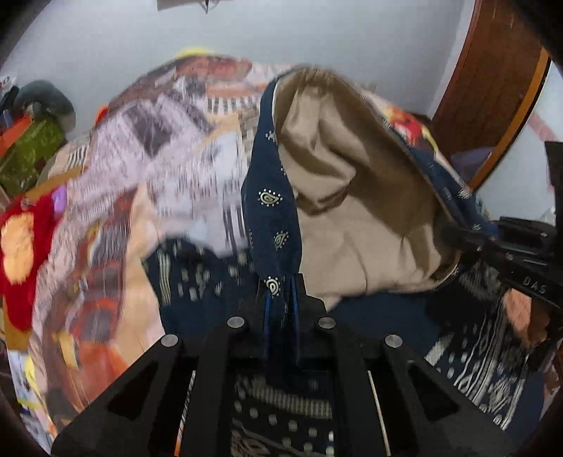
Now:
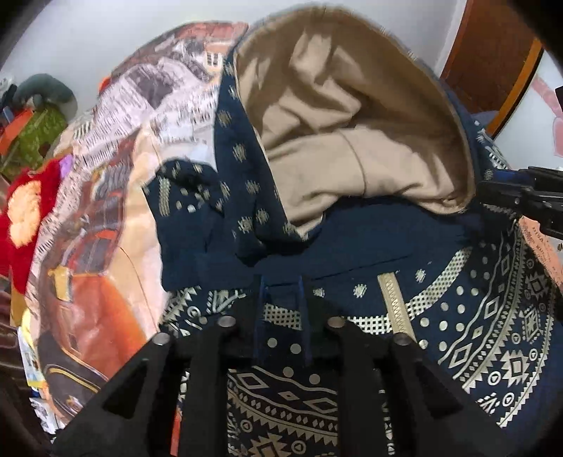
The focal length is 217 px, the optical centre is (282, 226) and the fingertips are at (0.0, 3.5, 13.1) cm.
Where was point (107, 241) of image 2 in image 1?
[109, 312]
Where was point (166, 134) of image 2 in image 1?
[165, 205]
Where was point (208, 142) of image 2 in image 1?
[209, 221]
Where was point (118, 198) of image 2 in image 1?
[117, 268]
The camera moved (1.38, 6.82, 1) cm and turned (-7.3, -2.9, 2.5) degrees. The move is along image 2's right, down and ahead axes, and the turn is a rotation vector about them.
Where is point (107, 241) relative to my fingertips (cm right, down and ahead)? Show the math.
Match in image 1: (109, 312)
Lens distortion: too large to triangulate
Depth ~ 19.1 cm
Right of the camera ~ -20.4 cm
Down from the camera ~ 1.7 cm
From the fingertips = (right, down, depth) - fingertips = (-20.4, 1.7, 19.1) - (0.0, 3.5, 13.1) = (-20.4, -1.8, 6.0) cm
Between the fingers? no
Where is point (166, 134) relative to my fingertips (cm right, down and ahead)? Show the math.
Match in image 1: (165, 205)
Lens distortion: too large to triangulate
Depth ~ 23.3 cm
Right of the camera ~ -14.9 cm
Down from the camera ~ -11.9 cm
From the fingertips = (right, down, depth) - fingertips = (-14.9, -11.9, 23.3) - (0.0, 3.5, 13.1) = (-14.9, -15.4, 10.2) cm
Between the fingers? no
